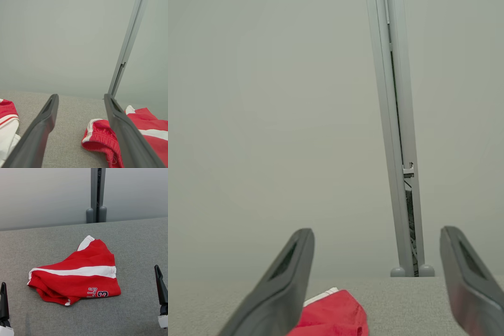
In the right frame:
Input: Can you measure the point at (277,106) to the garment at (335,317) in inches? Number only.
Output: 21.0
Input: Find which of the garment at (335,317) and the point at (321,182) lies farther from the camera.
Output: point at (321,182)
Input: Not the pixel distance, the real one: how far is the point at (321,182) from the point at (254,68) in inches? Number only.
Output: 11.4
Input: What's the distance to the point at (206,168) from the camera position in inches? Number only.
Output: 32.7
